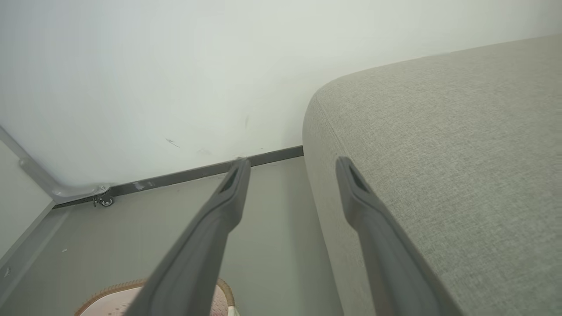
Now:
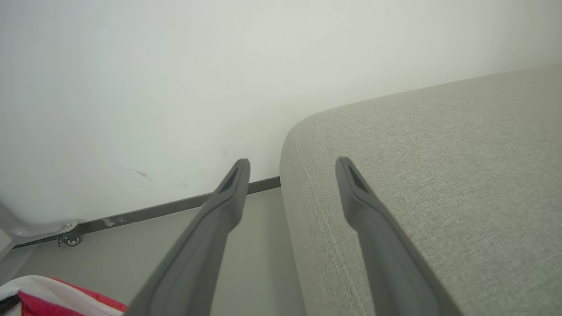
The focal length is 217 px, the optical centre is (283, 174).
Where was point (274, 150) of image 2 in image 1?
[295, 118]
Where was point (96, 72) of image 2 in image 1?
[124, 35]
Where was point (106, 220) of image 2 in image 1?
[136, 184]
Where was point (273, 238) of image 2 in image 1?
[294, 203]
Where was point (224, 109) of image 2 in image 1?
[247, 74]
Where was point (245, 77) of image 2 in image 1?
[270, 39]
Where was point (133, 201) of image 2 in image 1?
[160, 166]
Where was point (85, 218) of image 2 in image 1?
[117, 181]
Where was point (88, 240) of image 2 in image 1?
[120, 202]
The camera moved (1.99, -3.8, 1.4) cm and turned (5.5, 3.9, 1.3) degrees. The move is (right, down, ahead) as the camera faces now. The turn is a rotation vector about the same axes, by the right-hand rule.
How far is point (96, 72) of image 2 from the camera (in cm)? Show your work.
In image 1: (124, 35)
Lens distortion: too large to triangulate
Depth by eye ≈ 52.3 cm
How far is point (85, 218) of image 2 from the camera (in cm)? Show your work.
In image 1: (117, 181)
Lens distortion: too large to triangulate
Depth by eye ≈ 74.9 cm
